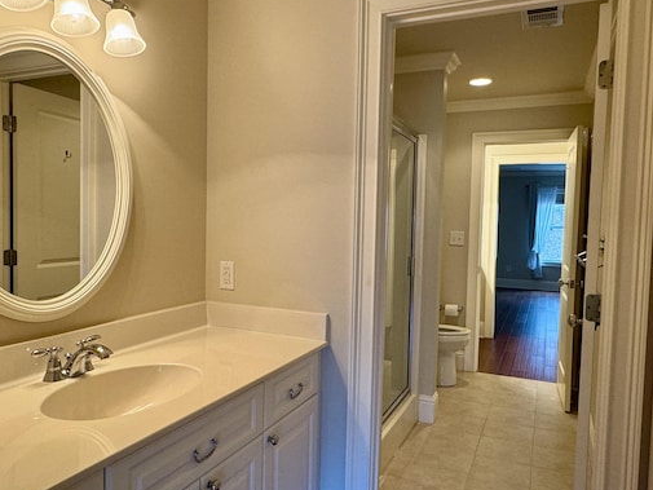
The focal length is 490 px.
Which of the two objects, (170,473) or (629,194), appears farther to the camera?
(629,194)

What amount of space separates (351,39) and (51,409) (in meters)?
1.50

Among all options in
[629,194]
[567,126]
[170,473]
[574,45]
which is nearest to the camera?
[170,473]

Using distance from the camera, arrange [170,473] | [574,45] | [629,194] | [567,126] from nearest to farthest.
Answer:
[170,473], [629,194], [574,45], [567,126]

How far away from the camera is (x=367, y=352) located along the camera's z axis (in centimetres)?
178

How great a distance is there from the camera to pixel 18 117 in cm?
132

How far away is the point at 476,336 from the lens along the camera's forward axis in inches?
172

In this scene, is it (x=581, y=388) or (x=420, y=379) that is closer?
(x=581, y=388)

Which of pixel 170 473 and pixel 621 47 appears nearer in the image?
pixel 170 473

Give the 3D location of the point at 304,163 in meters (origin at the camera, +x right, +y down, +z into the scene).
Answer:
(-0.08, -0.31, 1.85)

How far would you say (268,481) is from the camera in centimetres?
148

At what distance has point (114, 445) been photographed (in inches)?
36.9

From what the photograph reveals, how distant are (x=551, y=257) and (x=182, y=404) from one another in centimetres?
1004

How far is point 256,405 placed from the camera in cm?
140

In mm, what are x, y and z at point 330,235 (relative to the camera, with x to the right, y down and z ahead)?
(13, -34, 1821)

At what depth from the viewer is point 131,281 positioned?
5.49 feet

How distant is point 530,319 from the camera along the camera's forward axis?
674cm

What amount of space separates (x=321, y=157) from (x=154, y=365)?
36.6 inches

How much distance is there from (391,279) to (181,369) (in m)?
1.72

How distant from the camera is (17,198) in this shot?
1311mm

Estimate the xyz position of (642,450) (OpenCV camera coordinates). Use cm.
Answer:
(95, 62, 150)

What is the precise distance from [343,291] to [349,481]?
0.70 metres

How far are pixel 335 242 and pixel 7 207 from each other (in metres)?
1.04
